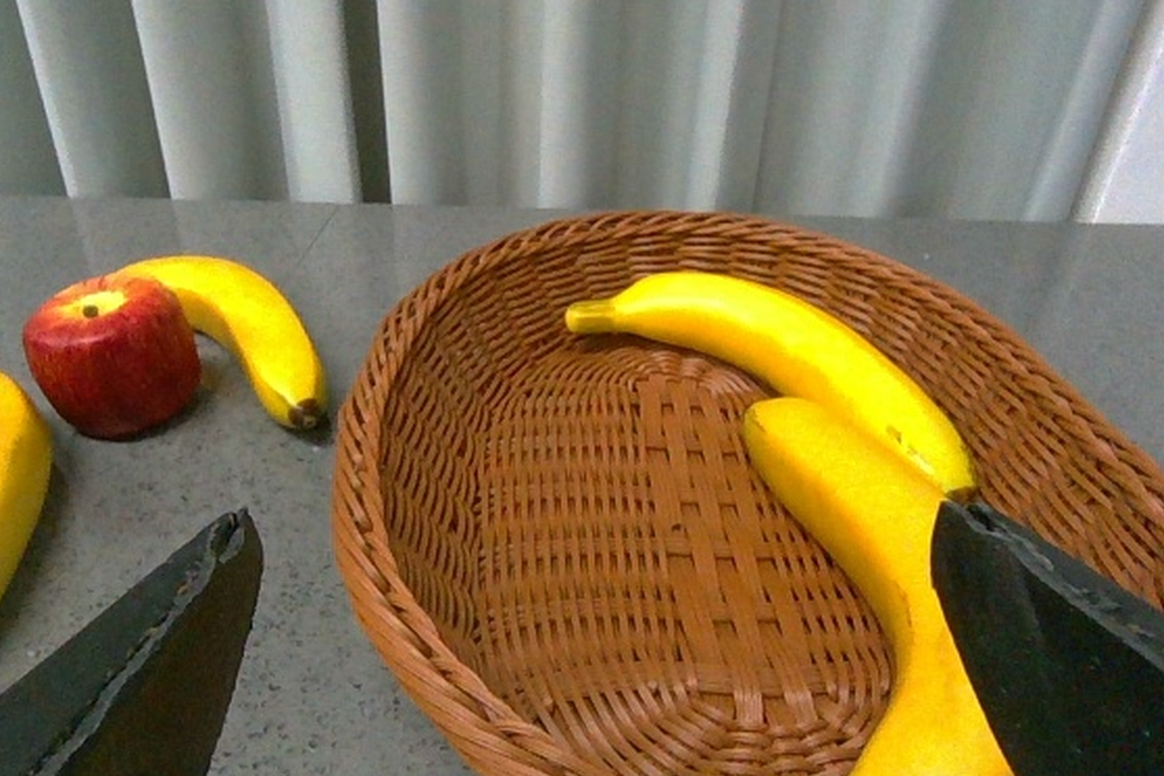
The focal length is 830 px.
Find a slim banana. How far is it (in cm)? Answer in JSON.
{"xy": [777, 343], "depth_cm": 36.4}
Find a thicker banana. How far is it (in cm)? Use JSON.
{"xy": [868, 543], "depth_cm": 25.4}
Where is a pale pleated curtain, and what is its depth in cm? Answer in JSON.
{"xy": [568, 19], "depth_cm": 56.9}
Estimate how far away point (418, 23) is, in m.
0.576
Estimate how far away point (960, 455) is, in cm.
29.4
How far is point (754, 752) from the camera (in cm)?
23.2
